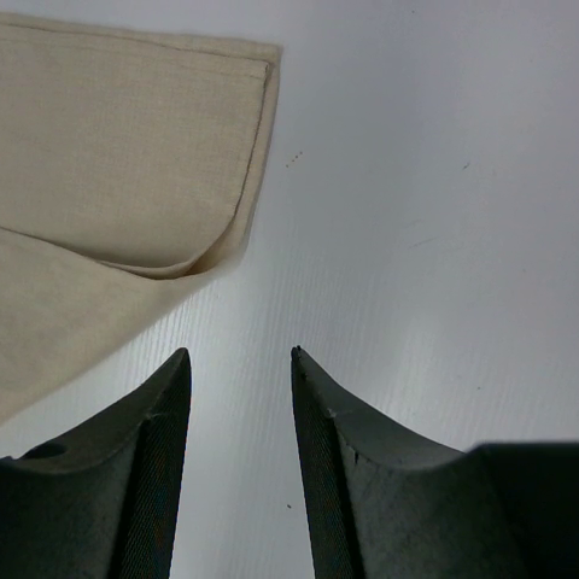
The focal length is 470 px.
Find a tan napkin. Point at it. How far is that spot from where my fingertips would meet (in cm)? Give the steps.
Where the fingertips would meet: pixel (238, 356), depth ≈ 14.9 cm
Tan napkin: pixel (60, 174), depth ≈ 35.0 cm
Forward = object depth - fingertip depth = 35.0 - 14.9 = 20.1 cm
Right of the fingertips ≈ -13.5 cm
Down from the fingertips ≈ -10.8 cm
Straight-line distance = √(forward² + right² + down²) = √(20.1² + (-13.5)² + (-10.8)²) = 26.5 cm
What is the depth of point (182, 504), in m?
0.354
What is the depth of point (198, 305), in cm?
33.5
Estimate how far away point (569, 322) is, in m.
0.280
